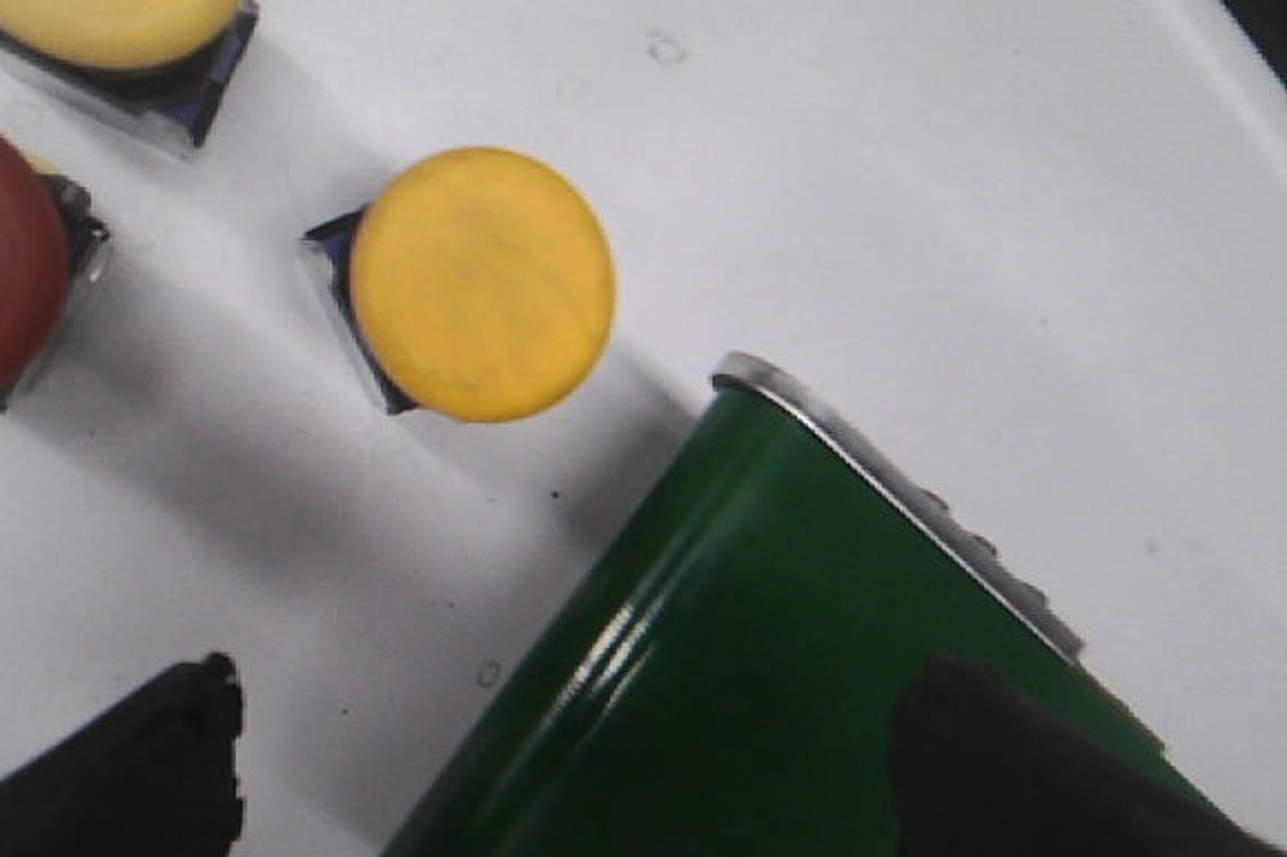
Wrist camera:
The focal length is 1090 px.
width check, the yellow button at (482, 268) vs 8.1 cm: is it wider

No.

